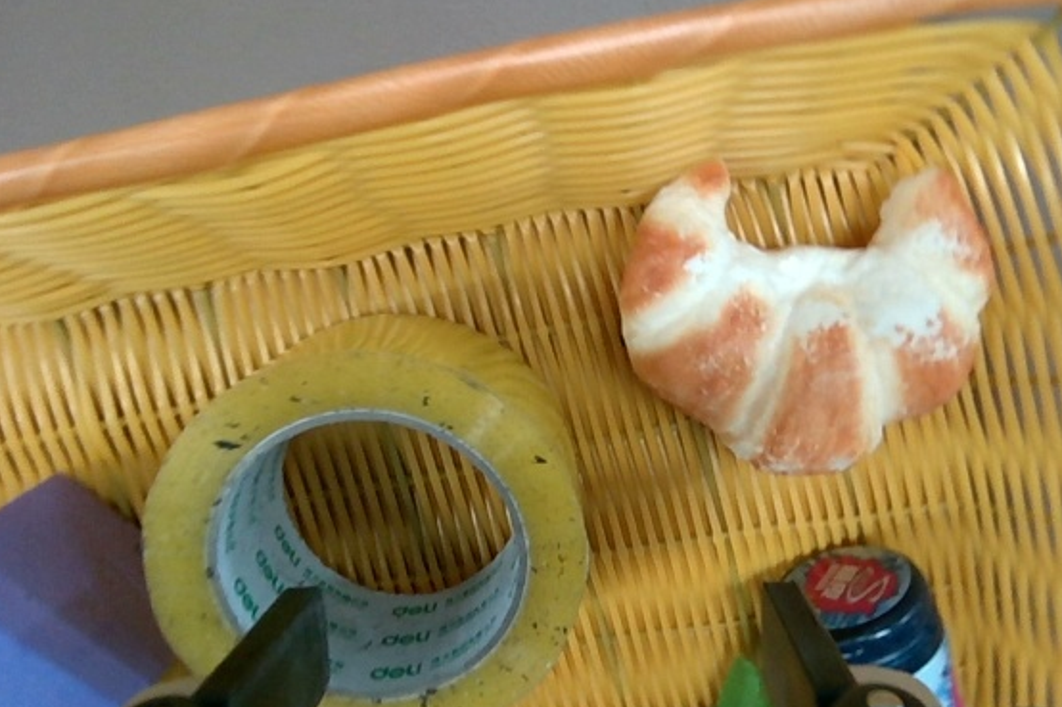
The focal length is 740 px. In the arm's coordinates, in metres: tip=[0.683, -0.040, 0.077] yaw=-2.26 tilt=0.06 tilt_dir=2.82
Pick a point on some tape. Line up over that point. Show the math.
Tape: pixel (554, 516)
Going straight down, the gripper lands at: (549, 540)
Offset right in the image ≈ 0.001 m
Offset up in the image ≈ 0.006 m
Image right, in the arm's axes = (cos(yaw), sin(yaw)) = (cos(-2.26), sin(-2.26)) = (-0.636, -0.772)
Image up, in the arm's axes = (-sin(yaw), cos(yaw)) = (0.772, -0.636)
Move = offset right · image right + offset up · image up = 0.001 · (-0.636, -0.772) + 0.006 · (0.772, -0.636) = (0.004, -0.005) m
Target = tip + move = (0.683, -0.040) + (0.004, -0.005) = (0.687, -0.045) m
Length of the move = √(0.004² + (-0.005)²) = 0.006 m
Lined up before moving (within 0.02 m)? 0.006 < 0.02, so yes
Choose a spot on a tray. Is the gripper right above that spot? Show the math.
Tray: pixel (554, 64)
Going straight down, the gripper lands at: (549, 540)
Offset right in the image ≈ 0.004 m
Offset up in the image ≈ 0.113 m
Image right, in the arm's axes = (cos(yaw), sin(yaw)) = (cos(-2.26), sin(-2.26)) = (-0.636, -0.772)
Image up, in the arm's axes = (-sin(yaw), cos(yaw)) = (0.772, -0.636)
Move = offset right · image right + offset up · image up = 0.004 · (-0.636, -0.772) + 0.113 · (0.772, -0.636) = (0.085, -0.075) m
Target = tip + move = (0.683, -0.040) + (0.085, -0.075) = (0.768, -0.115) m
Length of the move = √(0.085² + (-0.075)²) = 0.113 m
Lined up (within 0.02 m)? 0.113 ≥ 0.02, so no
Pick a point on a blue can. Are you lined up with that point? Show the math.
Blue can: pixel (869, 612)
Going straight down, the gripper lands at: (549, 540)
Offset right in the image ≈ 0.091 m
Offset up in the image ≈ -0.032 m
Image right, in the arm's axes = (cos(yaw), sin(yaw)) = (cos(-2.26), sin(-2.26)) = (-0.636, -0.772)
Image up, in the arm's axes = (-sin(yaw), cos(yaw)) = (0.772, -0.636)
Move = offset right · image right + offset up · image up = 0.091 · (-0.636, -0.772) + (-0.032) · (0.772, -0.636) = (-0.083, -0.050) m
Target = tip + move = (0.683, -0.040) + (-0.083, -0.050) = (0.600, -0.090) m
Length of the move = √((-0.083)² + (-0.050)²) = 0.097 m
Lined up (within 0.02 m)? 0.097 ≥ 0.02, so no
